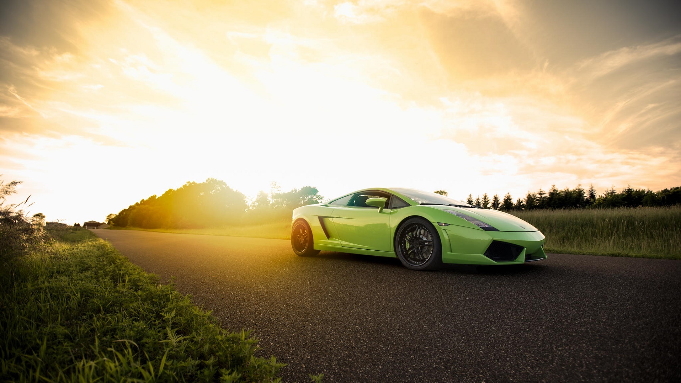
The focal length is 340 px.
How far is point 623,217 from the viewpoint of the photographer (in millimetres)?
11211

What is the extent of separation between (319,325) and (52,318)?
76.1 inches

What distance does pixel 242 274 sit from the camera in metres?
4.76

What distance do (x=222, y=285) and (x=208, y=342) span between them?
214 cm

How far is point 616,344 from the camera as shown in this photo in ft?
6.71

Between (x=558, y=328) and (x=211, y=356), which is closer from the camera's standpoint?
(x=211, y=356)

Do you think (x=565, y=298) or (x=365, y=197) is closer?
(x=565, y=298)

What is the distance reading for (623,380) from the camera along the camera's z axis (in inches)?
64.3

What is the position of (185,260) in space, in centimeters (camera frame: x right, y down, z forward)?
(-294, 130, 645)

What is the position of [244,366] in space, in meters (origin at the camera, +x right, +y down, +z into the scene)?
(-0.51, 0.93, 1.81)

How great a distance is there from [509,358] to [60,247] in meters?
8.59

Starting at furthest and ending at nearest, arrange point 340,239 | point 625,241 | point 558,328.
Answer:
point 625,241
point 340,239
point 558,328

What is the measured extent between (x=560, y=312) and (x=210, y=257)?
5951 millimetres

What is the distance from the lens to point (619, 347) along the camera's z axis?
200 centimetres

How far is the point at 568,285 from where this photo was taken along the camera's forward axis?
365 cm

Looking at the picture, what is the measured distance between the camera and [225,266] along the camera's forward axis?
5.53 meters

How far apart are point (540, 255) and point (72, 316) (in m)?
5.25

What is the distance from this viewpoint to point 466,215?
14.9 ft

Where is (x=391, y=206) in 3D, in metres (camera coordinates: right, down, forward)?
(0.81, 0.24, 5.44)

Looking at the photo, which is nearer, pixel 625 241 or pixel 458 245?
pixel 458 245

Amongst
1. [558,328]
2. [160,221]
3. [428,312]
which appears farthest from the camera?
[160,221]

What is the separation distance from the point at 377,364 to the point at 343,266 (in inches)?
133

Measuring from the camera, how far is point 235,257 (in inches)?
257
